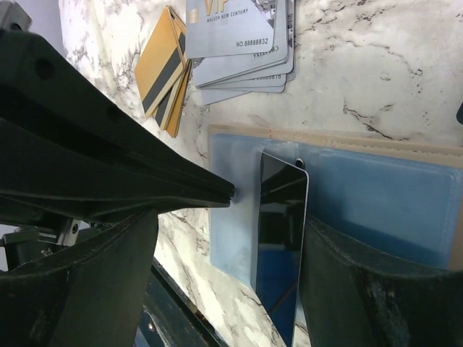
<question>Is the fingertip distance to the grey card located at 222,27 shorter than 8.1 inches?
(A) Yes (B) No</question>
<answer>A</answer>
